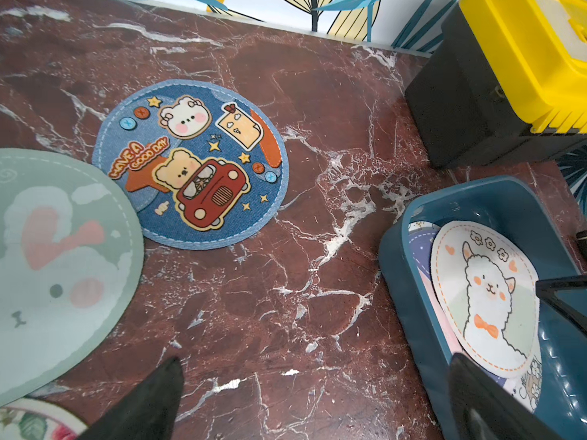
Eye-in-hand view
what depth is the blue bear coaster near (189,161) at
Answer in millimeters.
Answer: About 279 mm
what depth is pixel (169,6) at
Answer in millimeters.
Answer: About 346 mm
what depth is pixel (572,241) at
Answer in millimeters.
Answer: About 445 mm
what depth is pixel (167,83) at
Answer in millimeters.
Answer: About 298 mm
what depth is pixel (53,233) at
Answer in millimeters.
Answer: About 227 mm
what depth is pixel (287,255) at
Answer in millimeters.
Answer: About 279 mm
